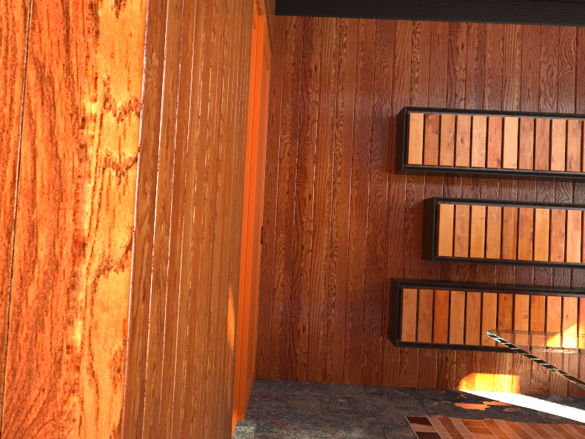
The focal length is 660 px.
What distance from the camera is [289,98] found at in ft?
14.0

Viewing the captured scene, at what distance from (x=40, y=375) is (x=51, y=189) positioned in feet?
0.76

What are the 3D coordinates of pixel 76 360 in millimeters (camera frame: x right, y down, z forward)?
(-270, 177, 821)

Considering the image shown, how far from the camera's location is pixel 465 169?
13.1 feet

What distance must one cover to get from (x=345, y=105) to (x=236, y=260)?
7.30 ft

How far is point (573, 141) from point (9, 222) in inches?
148

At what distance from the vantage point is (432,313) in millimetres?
3964

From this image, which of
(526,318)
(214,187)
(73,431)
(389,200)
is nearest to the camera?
(73,431)

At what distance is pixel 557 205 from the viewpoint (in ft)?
13.0

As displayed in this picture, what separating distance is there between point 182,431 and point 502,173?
313 cm

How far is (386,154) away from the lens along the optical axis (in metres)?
4.27

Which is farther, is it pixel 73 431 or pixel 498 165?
pixel 498 165

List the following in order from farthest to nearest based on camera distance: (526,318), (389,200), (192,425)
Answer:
1. (389,200)
2. (526,318)
3. (192,425)

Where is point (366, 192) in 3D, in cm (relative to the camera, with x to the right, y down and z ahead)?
(48, -18, 427)

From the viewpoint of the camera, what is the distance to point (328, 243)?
4.26 meters

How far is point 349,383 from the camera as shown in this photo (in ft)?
13.9

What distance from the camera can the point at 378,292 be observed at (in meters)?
4.26

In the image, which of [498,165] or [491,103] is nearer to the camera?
[498,165]

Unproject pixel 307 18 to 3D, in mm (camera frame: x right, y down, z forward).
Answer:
(100, -1324, 4287)

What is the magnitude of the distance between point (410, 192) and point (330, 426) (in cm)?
164

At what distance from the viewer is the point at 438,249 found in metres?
3.97

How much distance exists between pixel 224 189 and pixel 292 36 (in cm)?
272
